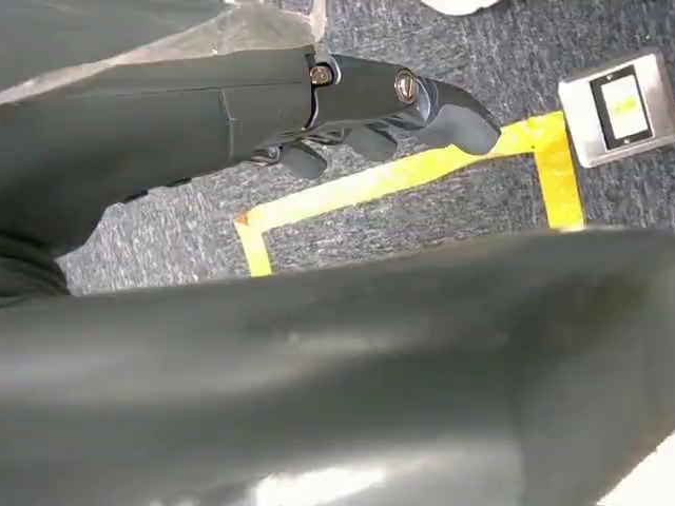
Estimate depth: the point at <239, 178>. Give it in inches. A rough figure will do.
31 in.
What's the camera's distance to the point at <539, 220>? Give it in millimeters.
600 mm.
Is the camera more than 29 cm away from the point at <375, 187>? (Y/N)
Y.
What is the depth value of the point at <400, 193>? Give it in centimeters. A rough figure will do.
68 cm.
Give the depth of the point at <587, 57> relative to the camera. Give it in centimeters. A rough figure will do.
54 cm.
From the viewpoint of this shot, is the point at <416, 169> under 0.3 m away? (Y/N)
N.
